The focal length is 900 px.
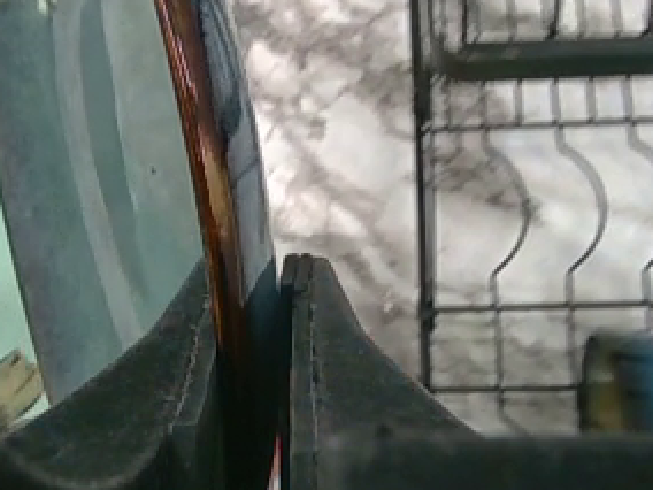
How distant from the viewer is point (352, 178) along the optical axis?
1.565ft

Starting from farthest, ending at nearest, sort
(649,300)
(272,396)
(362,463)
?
1. (649,300)
2. (272,396)
3. (362,463)

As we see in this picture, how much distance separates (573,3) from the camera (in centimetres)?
48.2

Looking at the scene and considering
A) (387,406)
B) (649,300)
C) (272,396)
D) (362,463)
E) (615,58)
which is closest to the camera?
(362,463)

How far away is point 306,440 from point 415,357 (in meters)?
0.38

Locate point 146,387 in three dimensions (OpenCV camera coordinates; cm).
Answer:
(-1.8, 1.4, 9.2)

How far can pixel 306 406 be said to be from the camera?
8.7cm

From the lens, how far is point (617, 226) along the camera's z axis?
0.46 m

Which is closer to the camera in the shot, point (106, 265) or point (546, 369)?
point (106, 265)

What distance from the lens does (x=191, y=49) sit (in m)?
0.11

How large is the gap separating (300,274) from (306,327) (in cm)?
2.4

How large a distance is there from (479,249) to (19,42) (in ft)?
0.94

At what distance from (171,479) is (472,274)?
397 mm

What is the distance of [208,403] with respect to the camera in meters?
0.09

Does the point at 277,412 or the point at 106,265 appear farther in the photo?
the point at 106,265

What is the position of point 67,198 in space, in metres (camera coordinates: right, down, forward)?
(-0.066, -0.012, 0.229)

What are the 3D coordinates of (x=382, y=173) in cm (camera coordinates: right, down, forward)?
(3.0, -3.8, 47.6)

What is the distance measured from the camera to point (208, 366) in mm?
98

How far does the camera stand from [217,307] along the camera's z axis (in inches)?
4.45

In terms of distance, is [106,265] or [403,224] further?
[403,224]

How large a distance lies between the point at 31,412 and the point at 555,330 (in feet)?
0.85

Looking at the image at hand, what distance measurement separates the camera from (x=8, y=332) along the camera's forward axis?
1.495ft

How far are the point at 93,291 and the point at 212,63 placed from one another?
12.4 cm
